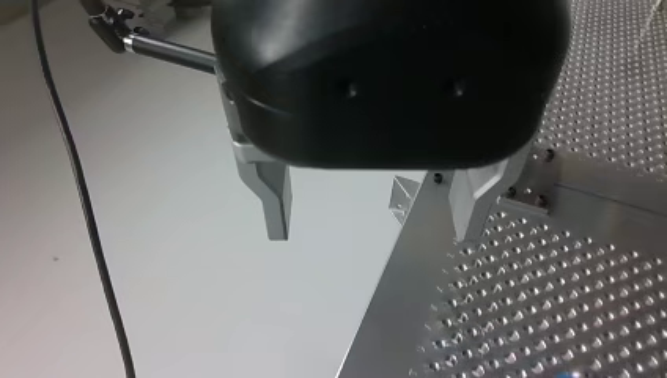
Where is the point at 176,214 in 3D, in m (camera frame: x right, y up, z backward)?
(-0.426, -0.029, -1.261)

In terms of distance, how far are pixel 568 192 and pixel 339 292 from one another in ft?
2.289

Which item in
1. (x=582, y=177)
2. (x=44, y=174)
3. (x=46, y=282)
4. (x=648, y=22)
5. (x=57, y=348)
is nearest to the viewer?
(x=582, y=177)

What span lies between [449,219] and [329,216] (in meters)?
0.843

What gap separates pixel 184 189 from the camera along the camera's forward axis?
1.329 metres

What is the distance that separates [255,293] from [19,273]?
593 millimetres

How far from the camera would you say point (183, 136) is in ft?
4.923

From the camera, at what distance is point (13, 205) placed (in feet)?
4.356

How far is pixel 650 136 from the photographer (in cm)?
56.9

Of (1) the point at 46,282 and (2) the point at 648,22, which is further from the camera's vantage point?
(1) the point at 46,282

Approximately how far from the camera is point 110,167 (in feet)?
4.533

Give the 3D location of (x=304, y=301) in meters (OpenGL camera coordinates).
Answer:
(-0.079, -0.222, -1.088)

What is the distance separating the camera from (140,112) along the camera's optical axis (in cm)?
158.6

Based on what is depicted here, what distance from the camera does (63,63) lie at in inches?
70.95

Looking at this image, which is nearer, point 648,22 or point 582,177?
point 582,177

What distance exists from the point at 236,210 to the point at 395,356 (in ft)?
3.219

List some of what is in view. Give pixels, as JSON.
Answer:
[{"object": "black cable", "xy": [87, 207]}]

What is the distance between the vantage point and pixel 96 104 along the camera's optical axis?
160.5cm
